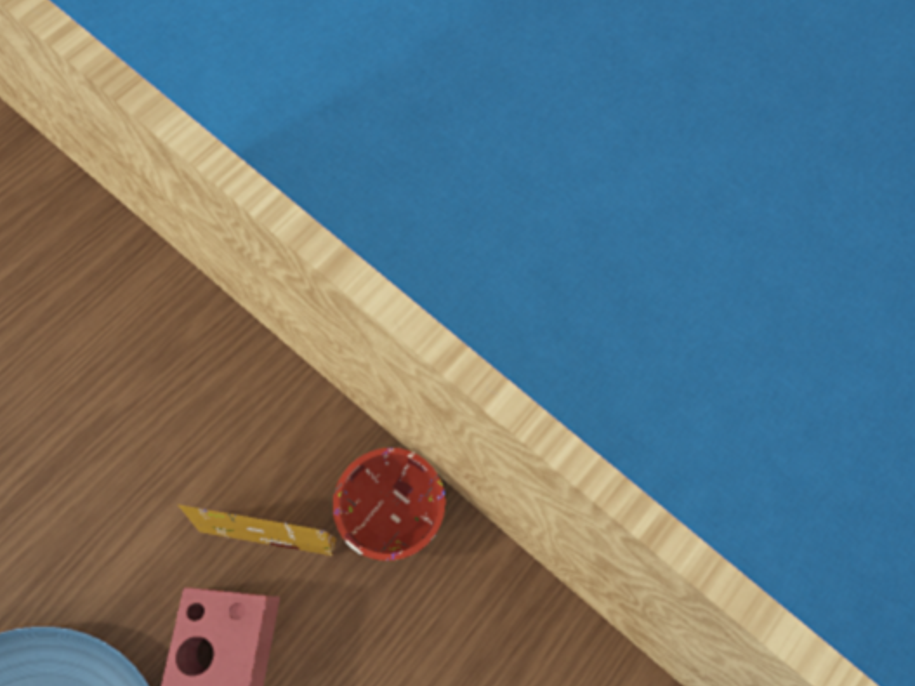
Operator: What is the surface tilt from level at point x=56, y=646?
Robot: 27°
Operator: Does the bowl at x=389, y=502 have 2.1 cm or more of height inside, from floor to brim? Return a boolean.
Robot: true
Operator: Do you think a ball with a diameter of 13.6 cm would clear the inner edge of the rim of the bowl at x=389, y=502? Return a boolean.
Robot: false
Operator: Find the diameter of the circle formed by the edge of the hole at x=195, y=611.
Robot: 1.4 cm
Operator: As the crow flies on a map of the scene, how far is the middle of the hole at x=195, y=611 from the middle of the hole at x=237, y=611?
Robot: 3.1 cm
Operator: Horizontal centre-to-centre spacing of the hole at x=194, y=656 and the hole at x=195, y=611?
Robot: 3.1 cm
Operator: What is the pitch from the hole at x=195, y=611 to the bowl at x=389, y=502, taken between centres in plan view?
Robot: 16.4 cm
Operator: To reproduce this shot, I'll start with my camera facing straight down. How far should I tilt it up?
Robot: 18°
